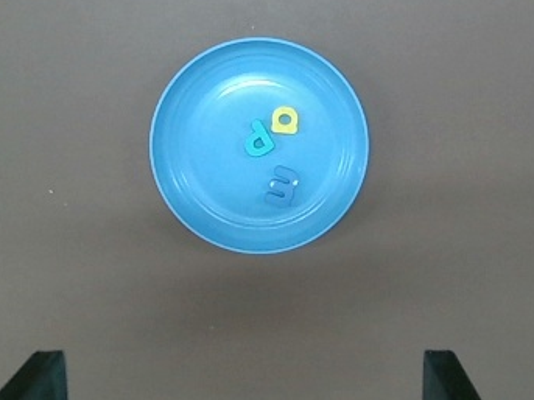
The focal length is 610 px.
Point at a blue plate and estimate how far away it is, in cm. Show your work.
Location: (257, 184)
Edges: (150, 145), (368, 145)
Apparent span = 368 - 150 = 218 px
Actual span ≈ 19.8 cm
Distance = focal length * actual span / apparent span = 610 * 19.8 / 218 = 55.4 cm
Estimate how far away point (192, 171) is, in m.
0.56
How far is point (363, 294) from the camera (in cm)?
58.8
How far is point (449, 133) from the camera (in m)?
0.57
